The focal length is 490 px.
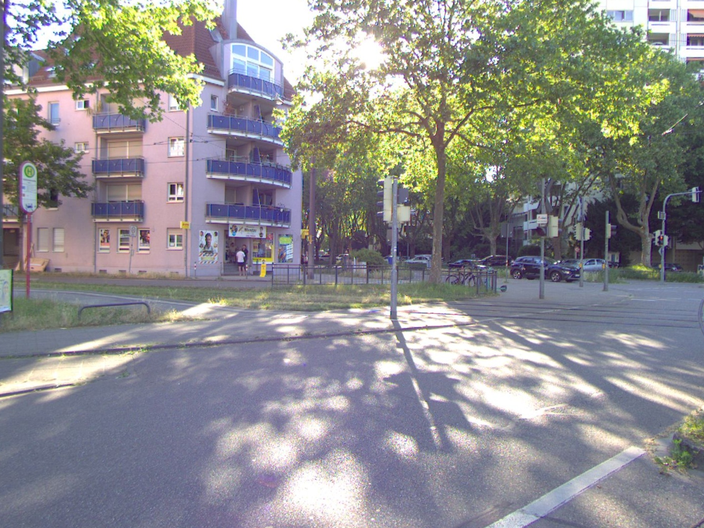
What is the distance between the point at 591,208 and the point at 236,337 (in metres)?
55.8

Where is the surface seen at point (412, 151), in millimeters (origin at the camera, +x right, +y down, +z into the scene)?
(2982, -5456, 25038)

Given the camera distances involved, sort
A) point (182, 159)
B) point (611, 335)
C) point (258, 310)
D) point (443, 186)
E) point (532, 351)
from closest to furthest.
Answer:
1. point (532, 351)
2. point (611, 335)
3. point (258, 310)
4. point (443, 186)
5. point (182, 159)

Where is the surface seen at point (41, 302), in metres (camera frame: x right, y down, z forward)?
(-7.99, 0.94, 12.17)

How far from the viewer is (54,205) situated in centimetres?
3192

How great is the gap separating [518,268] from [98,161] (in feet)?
91.7

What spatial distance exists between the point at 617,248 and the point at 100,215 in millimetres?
50575

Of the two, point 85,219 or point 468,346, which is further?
point 85,219

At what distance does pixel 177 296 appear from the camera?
14.8 m

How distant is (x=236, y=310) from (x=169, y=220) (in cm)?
1944

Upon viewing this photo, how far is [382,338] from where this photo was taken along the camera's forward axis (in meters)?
9.32

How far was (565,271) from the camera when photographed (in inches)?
1210

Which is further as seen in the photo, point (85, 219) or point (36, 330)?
point (85, 219)

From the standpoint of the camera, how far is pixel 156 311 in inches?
463

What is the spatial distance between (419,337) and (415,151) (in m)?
16.6

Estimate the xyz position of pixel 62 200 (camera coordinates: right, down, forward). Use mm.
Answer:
(-19415, -4048, 31775)

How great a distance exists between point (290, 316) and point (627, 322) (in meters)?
8.07

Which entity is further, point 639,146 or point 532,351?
point 639,146

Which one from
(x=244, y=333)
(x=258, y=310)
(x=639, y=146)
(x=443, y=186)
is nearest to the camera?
(x=244, y=333)

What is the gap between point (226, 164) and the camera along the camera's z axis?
31081 mm

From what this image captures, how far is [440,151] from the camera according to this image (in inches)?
943

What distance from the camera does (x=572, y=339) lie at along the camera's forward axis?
9602mm

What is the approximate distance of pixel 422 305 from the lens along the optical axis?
15039 millimetres
